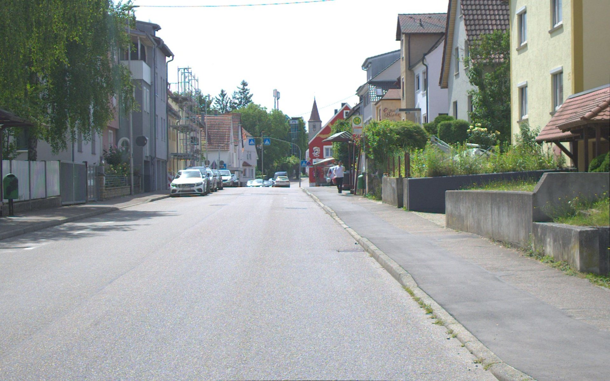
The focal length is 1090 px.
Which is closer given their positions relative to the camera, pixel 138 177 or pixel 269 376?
pixel 269 376

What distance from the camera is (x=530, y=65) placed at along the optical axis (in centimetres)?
4192

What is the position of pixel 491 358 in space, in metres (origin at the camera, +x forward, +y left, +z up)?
(8.33, -1.44, -1.31)

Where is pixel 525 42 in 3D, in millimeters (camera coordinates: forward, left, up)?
(42372, -8682, 5597)

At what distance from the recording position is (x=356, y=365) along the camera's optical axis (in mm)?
8181

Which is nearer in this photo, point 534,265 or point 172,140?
point 534,265

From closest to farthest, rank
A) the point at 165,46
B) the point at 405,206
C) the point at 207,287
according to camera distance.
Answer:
the point at 207,287 < the point at 405,206 < the point at 165,46

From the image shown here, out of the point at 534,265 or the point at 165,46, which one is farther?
the point at 165,46

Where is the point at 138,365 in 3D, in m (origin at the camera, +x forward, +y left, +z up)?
(8.20, 1.23, -1.34)

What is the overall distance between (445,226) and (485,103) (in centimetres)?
2607

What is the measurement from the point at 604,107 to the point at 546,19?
14932 mm

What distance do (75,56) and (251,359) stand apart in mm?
24173

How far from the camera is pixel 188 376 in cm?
772

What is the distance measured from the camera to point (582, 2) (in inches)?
1360

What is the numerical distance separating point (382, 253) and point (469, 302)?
661 centimetres

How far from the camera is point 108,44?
124 feet

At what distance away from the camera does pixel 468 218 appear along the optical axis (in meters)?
22.9

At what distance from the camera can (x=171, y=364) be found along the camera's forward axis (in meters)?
8.15

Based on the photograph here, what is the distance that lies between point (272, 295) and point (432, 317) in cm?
228

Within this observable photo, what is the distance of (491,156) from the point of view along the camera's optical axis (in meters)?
32.0

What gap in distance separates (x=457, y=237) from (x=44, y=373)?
42.8 feet

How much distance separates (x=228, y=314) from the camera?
10867mm

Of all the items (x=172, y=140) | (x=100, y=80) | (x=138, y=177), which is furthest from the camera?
(x=172, y=140)
